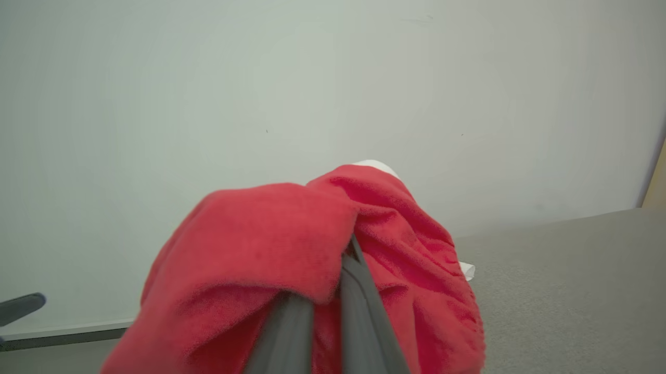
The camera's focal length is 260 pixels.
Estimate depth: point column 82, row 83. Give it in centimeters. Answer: The z-distance from the camera to point column 82, row 83 is 55.1 centimetres.
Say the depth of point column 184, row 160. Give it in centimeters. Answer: From the lens, point column 184, row 160 is about 63.7 centimetres away.
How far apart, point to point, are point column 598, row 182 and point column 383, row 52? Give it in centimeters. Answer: Taking depth into account, point column 598, row 182 and point column 383, row 52 are 85.5 centimetres apart.
